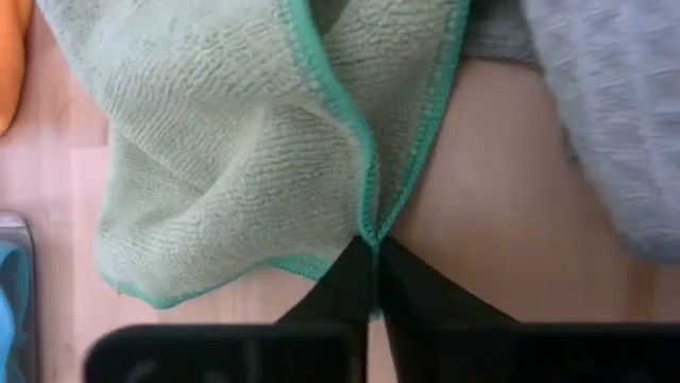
camera-to-pixel (276, 268) distance ... 12.8 cm
lens-to-pixel (157, 306) distance ... 13.3 cm
which farther pixel (170, 180) vs pixel (557, 212) ... Pixel (170, 180)
